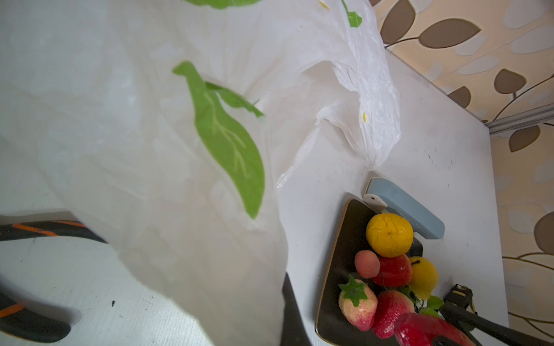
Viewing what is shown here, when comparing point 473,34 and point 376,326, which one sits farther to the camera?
point 473,34

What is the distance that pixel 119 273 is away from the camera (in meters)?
0.210

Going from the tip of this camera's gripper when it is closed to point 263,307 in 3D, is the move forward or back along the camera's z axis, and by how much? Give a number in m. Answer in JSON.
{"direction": "back", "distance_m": 0.024}

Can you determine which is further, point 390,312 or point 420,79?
point 420,79

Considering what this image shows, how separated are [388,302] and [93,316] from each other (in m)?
0.380

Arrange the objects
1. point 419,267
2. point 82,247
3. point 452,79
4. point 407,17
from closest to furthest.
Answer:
1. point 82,247
2. point 419,267
3. point 407,17
4. point 452,79

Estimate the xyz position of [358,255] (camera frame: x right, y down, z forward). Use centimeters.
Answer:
(13.2, 12.5, 31.2)

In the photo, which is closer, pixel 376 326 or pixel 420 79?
pixel 376 326

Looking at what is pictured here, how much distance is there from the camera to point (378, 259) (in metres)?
0.321

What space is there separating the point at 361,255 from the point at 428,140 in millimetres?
371

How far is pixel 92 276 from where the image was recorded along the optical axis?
7.89 inches

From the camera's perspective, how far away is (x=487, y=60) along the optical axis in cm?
49.1

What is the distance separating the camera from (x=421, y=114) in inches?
19.67

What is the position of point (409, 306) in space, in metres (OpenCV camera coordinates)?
(0.203, 0.190, 0.294)

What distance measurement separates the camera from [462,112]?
59.2 centimetres

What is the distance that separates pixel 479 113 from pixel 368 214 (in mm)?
654

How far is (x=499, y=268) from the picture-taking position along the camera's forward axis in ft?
1.720

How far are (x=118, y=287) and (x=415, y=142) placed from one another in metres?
0.603

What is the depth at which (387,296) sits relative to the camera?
0.308 m

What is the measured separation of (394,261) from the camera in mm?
311

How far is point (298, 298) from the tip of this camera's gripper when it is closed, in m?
0.229

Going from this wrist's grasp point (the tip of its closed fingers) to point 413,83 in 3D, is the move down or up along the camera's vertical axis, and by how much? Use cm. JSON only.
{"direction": "up", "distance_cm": 27.3}

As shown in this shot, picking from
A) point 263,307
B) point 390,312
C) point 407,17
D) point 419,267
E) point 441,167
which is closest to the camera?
point 263,307

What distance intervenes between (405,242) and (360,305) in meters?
0.112

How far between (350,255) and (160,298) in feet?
0.885

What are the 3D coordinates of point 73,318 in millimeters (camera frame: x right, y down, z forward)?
(-200, 134, 190)

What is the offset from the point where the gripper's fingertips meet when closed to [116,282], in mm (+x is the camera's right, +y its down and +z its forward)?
(-171, 59, 113)
